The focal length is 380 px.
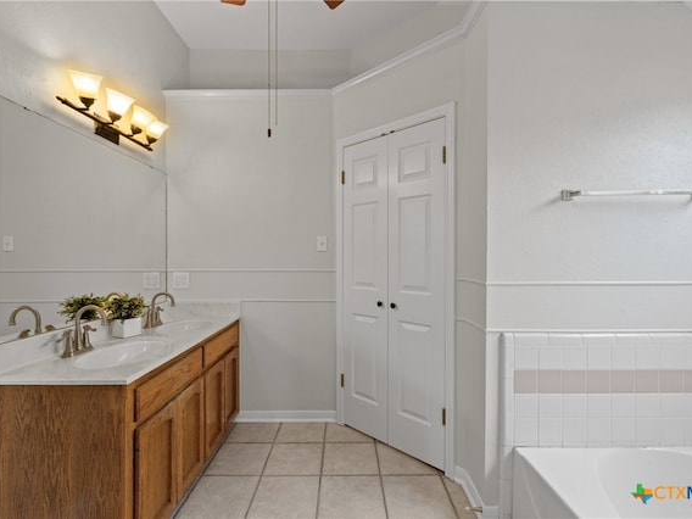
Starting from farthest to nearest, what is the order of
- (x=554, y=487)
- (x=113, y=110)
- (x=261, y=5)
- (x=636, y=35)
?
(x=261, y=5) → (x=113, y=110) → (x=636, y=35) → (x=554, y=487)

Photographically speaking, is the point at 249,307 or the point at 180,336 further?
the point at 249,307

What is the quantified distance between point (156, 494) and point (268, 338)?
139cm

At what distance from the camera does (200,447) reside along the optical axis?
2.04 m

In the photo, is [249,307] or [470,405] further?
[249,307]

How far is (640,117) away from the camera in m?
1.78

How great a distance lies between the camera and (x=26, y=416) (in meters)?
1.38

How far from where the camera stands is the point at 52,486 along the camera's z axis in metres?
1.37

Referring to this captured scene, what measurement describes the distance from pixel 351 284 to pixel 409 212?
697 mm

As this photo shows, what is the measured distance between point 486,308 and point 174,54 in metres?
2.90

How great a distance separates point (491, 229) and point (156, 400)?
168cm

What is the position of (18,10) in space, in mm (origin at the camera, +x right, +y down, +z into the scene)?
(-1374, -1046, 1595)

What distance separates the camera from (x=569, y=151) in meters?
1.79

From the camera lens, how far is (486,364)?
1820 mm

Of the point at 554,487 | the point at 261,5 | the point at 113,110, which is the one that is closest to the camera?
the point at 554,487

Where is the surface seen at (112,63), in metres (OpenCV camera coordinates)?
(-1.37, -1.15, 2.23)

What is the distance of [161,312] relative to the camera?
278 cm

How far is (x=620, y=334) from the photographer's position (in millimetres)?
1790

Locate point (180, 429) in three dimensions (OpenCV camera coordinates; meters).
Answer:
(-0.79, 0.81, 1.82)

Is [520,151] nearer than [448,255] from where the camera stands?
Yes

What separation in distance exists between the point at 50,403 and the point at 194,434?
30.6 inches

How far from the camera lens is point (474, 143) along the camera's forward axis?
1.97 metres

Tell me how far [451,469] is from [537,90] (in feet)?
6.71
